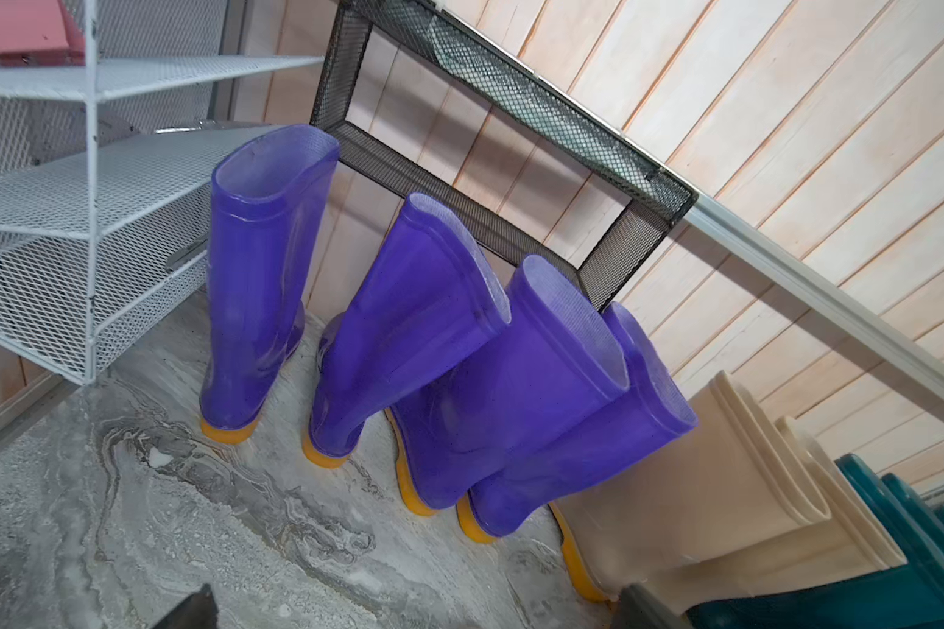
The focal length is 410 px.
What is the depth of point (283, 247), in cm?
28.6
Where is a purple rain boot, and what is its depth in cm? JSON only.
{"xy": [270, 182], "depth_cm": 26.3}
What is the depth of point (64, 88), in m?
0.171
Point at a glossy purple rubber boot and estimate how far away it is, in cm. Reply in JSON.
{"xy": [651, 416], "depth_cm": 32.0}
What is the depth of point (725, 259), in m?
0.516
